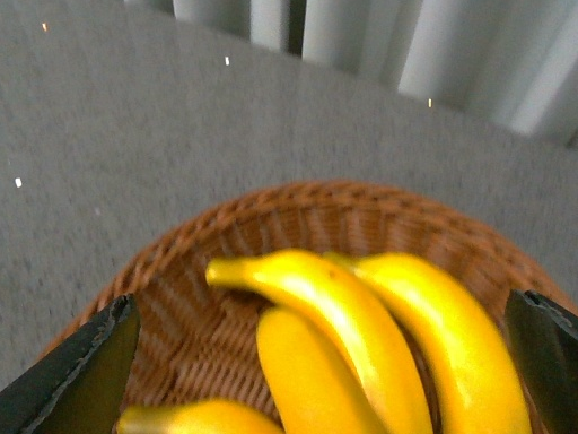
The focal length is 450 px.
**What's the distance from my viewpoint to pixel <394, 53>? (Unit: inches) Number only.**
18.4

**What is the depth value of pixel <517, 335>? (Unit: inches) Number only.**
4.1

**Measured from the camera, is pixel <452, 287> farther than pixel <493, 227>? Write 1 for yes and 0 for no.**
0

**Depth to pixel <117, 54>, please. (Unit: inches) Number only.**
18.6

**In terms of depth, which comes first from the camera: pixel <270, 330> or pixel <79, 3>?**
pixel <270, 330>

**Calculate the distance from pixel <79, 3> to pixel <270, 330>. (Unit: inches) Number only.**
20.0

